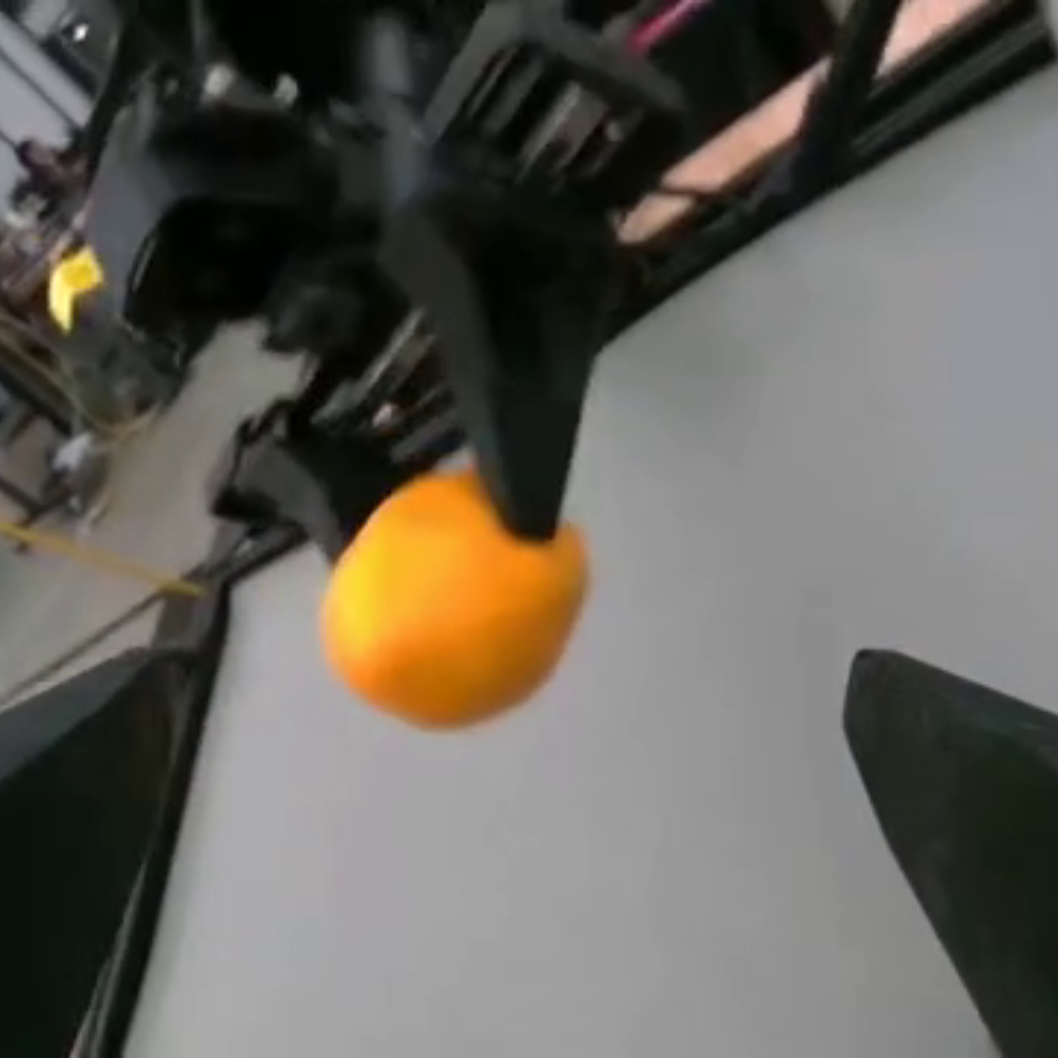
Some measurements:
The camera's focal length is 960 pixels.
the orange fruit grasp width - 5cm
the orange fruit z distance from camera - 19cm
